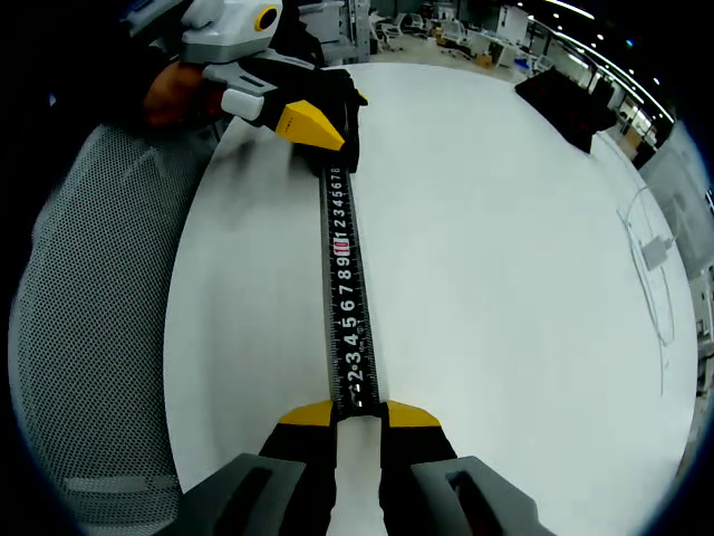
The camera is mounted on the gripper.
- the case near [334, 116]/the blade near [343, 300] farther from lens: case
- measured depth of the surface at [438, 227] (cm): 16.8
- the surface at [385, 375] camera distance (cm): 13.2
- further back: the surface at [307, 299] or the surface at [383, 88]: surface at [383, 88]
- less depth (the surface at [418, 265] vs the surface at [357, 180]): surface at [418, 265]
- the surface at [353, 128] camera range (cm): 16.5
